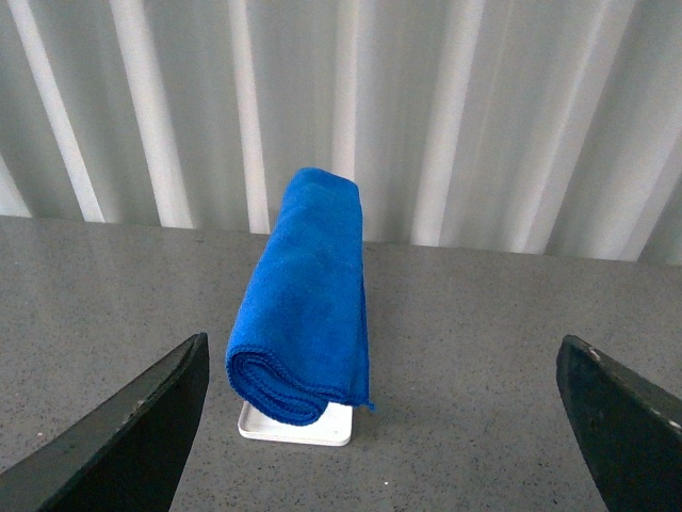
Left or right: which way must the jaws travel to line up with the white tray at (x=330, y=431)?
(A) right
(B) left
(B)
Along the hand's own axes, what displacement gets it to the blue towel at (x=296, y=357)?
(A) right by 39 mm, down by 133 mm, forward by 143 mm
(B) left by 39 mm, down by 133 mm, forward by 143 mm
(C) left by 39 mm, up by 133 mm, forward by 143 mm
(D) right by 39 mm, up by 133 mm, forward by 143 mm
(B)
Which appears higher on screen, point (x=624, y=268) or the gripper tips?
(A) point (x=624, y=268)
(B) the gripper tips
(A)
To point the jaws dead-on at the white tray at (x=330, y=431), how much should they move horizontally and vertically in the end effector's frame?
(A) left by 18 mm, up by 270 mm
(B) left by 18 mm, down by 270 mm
(B)
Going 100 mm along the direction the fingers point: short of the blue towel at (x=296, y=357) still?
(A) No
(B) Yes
(B)
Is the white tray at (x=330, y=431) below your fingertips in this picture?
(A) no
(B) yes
(B)
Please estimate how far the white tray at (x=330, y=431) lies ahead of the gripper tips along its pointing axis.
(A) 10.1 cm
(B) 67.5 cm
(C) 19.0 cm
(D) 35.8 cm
(C)
